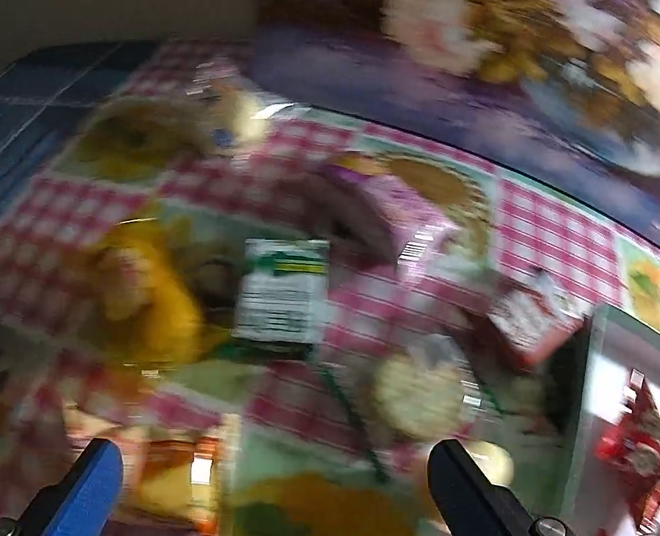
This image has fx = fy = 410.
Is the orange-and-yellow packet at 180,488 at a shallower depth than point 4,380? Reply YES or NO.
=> YES
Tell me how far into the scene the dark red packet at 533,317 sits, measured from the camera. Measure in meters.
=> Maybe 0.222 metres.
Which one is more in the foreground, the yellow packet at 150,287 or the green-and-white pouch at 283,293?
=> Closer: the yellow packet
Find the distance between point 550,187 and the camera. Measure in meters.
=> Close to 0.330 metres.
